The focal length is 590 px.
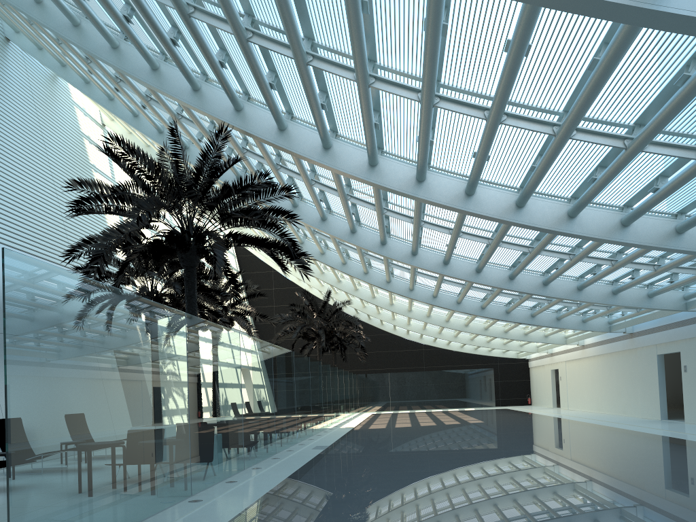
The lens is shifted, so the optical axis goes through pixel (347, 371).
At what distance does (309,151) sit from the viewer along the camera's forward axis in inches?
448

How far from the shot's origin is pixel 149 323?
7.31 metres

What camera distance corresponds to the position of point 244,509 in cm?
758

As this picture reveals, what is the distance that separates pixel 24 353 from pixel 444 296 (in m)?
19.6

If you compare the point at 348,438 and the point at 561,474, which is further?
the point at 348,438

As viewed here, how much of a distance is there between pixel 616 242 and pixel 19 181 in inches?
636

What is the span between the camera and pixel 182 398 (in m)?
8.30

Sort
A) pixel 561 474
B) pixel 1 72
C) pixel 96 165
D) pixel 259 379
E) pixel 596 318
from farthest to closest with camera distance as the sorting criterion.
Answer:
pixel 96 165 → pixel 596 318 → pixel 1 72 → pixel 259 379 → pixel 561 474

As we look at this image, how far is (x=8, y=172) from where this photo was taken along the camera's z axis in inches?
660

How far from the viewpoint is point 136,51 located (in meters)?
11.8

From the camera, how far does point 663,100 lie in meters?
7.29

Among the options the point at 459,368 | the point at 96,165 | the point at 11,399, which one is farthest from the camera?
the point at 459,368

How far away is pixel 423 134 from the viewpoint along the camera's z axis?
914 cm

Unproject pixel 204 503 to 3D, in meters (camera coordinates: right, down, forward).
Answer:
(-1.92, 1.76, 7.89)

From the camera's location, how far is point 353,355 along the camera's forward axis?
1664 inches

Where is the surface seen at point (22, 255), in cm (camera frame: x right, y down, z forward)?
(-269, -95, 490)

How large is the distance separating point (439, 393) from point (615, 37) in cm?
3500

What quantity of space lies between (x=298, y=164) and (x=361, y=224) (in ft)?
15.2

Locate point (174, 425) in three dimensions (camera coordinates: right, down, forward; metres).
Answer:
(-2.33, 0.72, 7.96)

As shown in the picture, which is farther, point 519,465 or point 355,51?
point 519,465

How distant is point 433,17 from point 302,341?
36648 mm

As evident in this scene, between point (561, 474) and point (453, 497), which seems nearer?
point (453, 497)

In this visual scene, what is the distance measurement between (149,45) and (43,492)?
10177 mm
